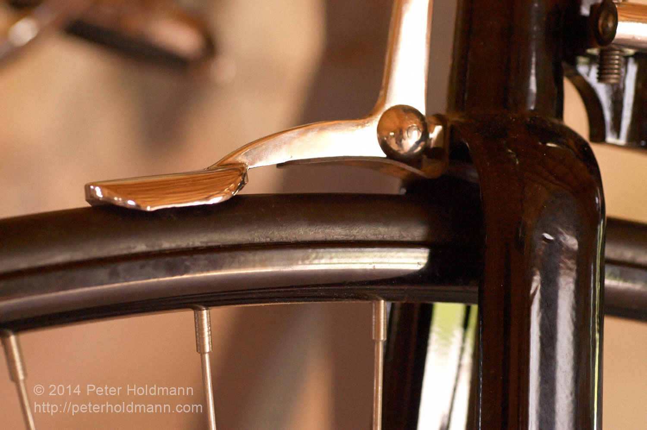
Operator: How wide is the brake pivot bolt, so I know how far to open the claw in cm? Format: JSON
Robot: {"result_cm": 1.8}
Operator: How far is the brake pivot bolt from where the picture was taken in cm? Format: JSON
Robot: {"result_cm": 27.5}
